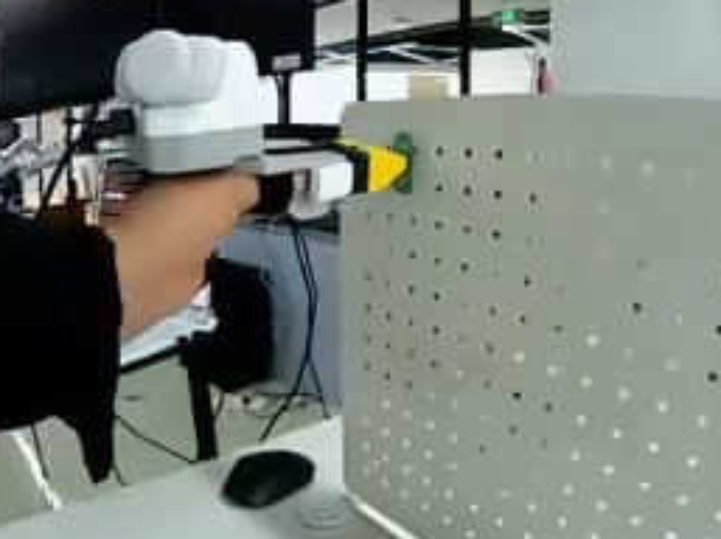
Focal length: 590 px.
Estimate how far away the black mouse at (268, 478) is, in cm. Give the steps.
True size ~ 8.6 cm
Edge pixels: (228, 478), (312, 478)
Size in pixels = 312 - 228 = 84 px
Depth = focal length * true size / size in pixels = 590 * 8.6 / 84 = 60.4 cm
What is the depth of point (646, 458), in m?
0.308
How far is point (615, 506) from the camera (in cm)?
32.9
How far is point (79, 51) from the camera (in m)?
0.682
